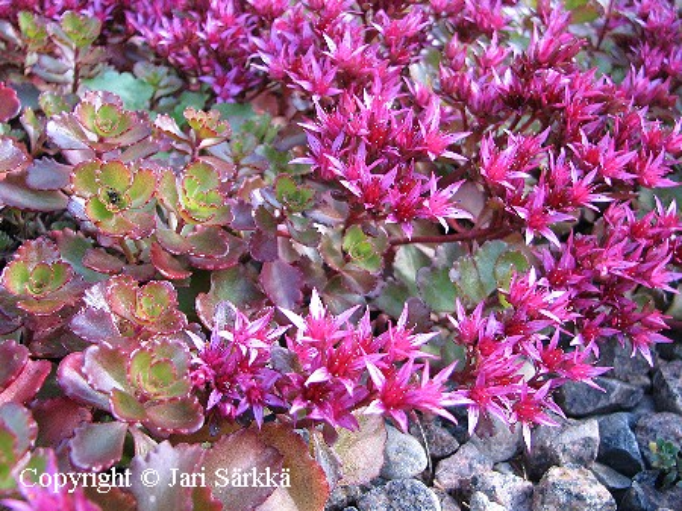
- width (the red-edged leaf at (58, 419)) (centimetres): 1.2
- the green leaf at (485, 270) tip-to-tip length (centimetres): 2.0
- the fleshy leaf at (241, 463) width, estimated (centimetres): 1.9
